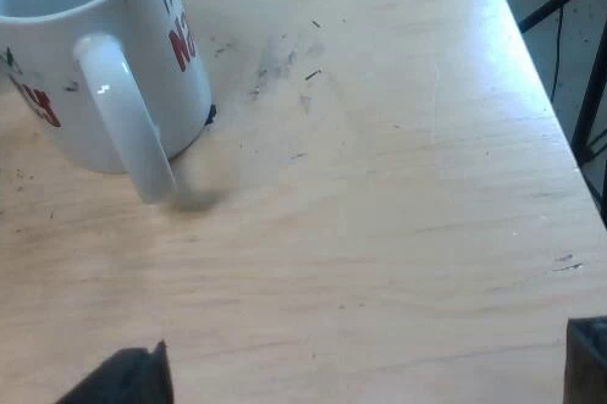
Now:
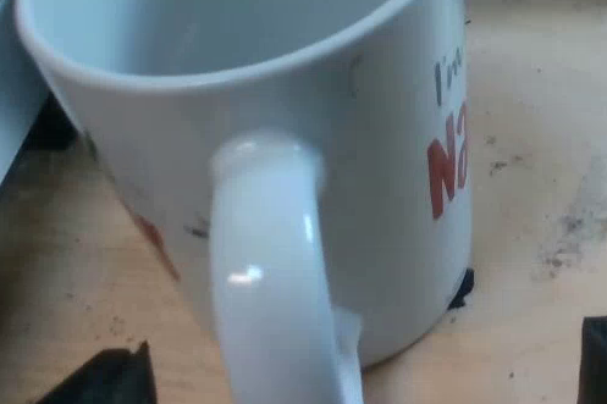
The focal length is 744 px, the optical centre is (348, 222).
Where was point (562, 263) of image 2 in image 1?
[258, 92]
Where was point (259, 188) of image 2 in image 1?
[99, 54]
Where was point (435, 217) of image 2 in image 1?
[182, 71]
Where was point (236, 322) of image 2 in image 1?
[104, 104]
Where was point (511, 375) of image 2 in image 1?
[240, 146]
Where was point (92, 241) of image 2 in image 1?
out of view
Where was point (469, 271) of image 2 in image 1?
[212, 106]
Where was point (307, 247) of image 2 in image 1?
[125, 73]
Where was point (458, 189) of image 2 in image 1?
[191, 56]
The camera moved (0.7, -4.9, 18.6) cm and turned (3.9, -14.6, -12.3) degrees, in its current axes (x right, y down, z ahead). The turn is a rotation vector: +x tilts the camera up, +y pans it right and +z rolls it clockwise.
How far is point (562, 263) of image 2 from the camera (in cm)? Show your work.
Same point in image 1: (258, 92)
Lens distortion: small
With the camera's turn undone = (258, 92) rotated by (-3.9, 14.6, 12.3) degrees = (472, 147)
Shift in y = 147 - 263 = -116 px
Pixels from centre = 147 - 222 = -75 px
Depth = (focal length × move down - pixels from centre × move ahead) / shift = (744 × (-4.9) - (-75) × 18.6) / (-116) = (-3645.6 - (-1395)) / (-116) = -2250.6 / (-116) = 19.4 cm
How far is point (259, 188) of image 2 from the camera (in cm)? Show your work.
Same point in image 1: (99, 54)
Lens distortion: small
With the camera's turn undone = (99, 54) rotated by (-3.9, 14.6, 12.3) degrees = (331, 86)
Shift in y = 86 - 188 = -102 px
Pixels from centre = 86 - 222 = -136 px
Depth = (focal length × move down - pixels from centre × move ahead) / shift = (744 × (-4.9) - (-136) × 18.6) / (-102) = (-3645.6 - (-2529.6)) / (-102) = -1116 / (-102) = 10.9 cm
